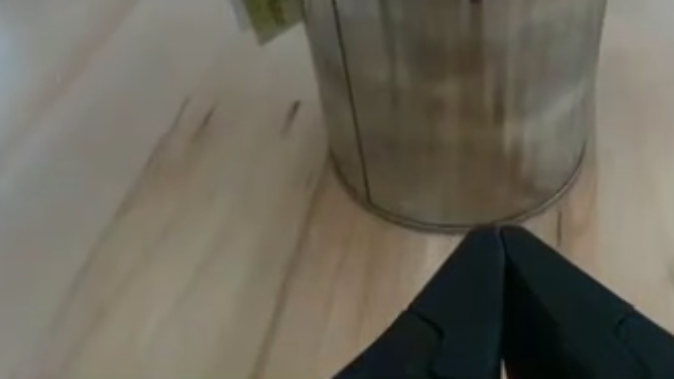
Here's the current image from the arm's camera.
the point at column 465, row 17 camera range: 13.2 centimetres.
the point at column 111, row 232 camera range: 20.2 centimetres.
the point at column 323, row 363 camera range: 16.3 centimetres.
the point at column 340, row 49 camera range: 15.3 centimetres.
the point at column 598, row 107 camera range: 20.5 centimetres.
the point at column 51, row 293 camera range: 19.1 centimetres.
